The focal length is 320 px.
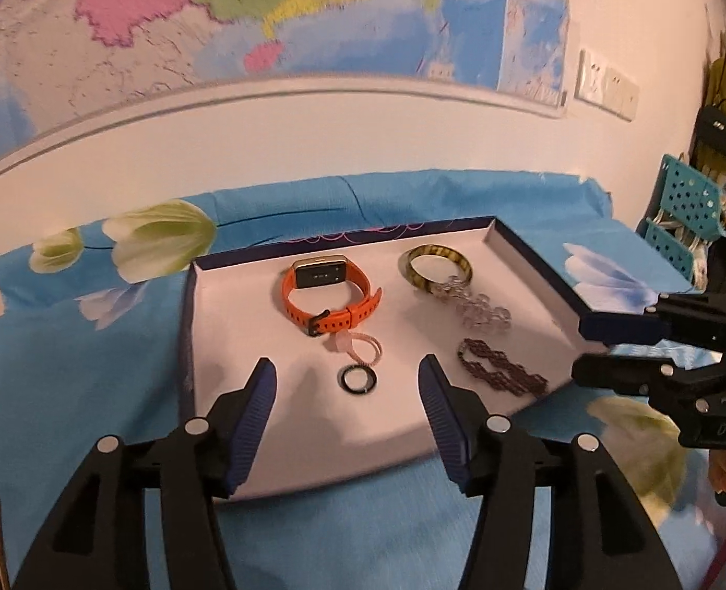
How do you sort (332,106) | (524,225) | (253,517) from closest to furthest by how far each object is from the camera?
(253,517)
(332,106)
(524,225)

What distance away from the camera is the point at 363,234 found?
0.897 feet

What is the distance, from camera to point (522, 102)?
335mm

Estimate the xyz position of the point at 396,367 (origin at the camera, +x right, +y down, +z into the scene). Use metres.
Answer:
(0.022, 0.048, 0.207)

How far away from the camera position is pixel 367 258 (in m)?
0.281

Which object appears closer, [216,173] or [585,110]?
[216,173]

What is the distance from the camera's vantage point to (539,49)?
283 millimetres

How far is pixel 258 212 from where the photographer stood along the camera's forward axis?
0.298 metres

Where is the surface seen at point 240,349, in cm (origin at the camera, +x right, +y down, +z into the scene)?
(-8.2, 3.7, 20.5)

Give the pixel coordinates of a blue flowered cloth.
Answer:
[57,362]

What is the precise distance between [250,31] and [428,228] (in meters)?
0.250

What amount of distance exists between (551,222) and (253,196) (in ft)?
1.262

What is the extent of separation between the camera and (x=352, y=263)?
25.1 centimetres

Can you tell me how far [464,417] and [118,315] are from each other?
0.880ft

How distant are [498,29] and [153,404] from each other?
49.3 cm

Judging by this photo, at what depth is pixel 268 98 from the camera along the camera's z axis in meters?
0.249

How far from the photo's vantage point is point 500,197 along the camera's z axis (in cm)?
39.1

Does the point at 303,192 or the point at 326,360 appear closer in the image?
the point at 326,360
